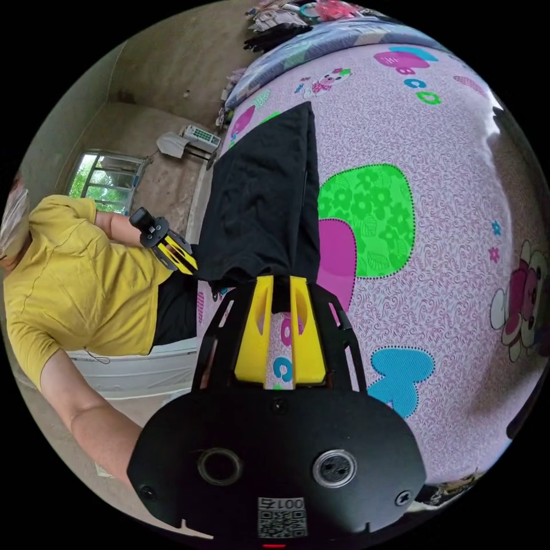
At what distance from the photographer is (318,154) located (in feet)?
0.646

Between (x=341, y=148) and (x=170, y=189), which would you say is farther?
(x=170, y=189)

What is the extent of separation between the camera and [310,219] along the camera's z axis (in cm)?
19.5

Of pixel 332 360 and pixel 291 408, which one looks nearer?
pixel 291 408

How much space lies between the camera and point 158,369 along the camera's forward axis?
1329 millimetres

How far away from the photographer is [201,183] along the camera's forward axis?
222.2cm

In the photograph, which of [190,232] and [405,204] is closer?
[405,204]

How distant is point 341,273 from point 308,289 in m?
0.093

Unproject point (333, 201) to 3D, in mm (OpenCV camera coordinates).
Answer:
(73, -101, 184)

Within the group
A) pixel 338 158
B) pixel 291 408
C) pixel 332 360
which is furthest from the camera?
pixel 338 158

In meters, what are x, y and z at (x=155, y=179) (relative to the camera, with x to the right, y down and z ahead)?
(-1.815, -1.524, 1.747)

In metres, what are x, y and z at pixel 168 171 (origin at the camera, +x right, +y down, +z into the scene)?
(-1.667, -1.704, 1.839)

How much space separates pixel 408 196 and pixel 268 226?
7.23 inches

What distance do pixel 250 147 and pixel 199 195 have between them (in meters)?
2.599

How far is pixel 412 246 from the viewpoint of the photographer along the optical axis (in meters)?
0.124

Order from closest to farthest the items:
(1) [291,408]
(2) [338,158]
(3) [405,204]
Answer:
(1) [291,408] < (3) [405,204] < (2) [338,158]

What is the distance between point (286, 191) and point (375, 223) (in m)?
0.127

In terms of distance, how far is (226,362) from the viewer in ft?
0.206

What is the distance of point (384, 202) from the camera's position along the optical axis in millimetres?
142

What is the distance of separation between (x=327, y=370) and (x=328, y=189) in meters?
0.209

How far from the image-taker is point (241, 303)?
0.300 feet

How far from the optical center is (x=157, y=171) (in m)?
1.726

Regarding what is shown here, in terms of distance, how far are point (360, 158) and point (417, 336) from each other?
0.215m
